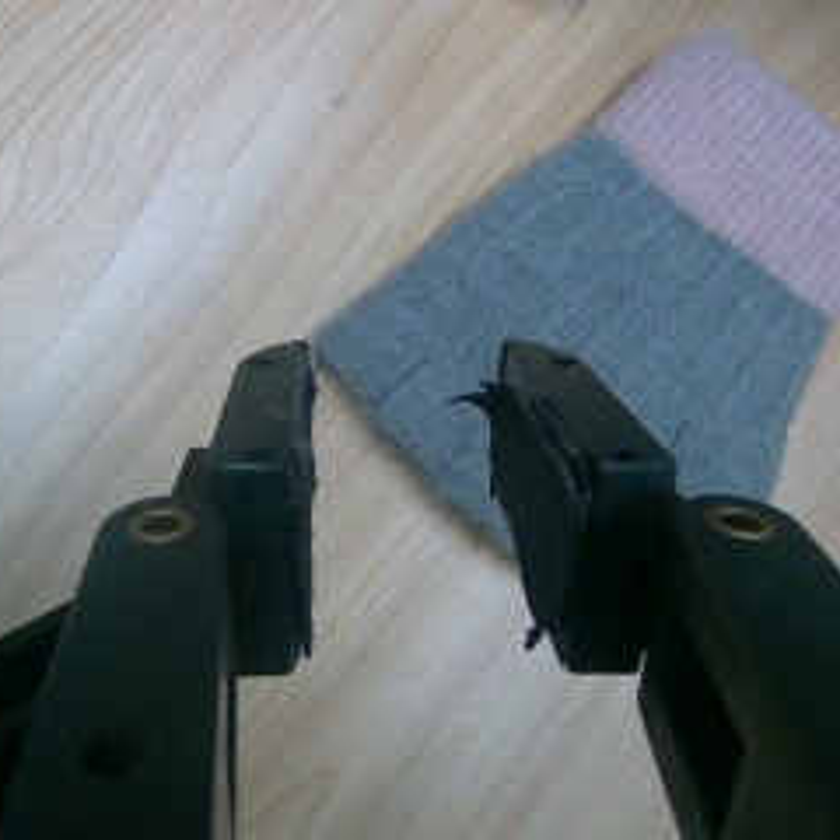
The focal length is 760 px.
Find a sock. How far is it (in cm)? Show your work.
Pixel: (670, 253)
Edge pixels: (532, 165), (775, 473)
Span in the image = sqrt((775 - 532)**2 + (473 - 165)**2) = 392 px
Actual span ~ 10.4 cm
Distance = focal length * actual span / span in the image = 760 * 10.4 / 392 = 20.2 cm
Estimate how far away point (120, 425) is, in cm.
18.1
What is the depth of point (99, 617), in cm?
6.4
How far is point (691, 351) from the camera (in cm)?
20.2
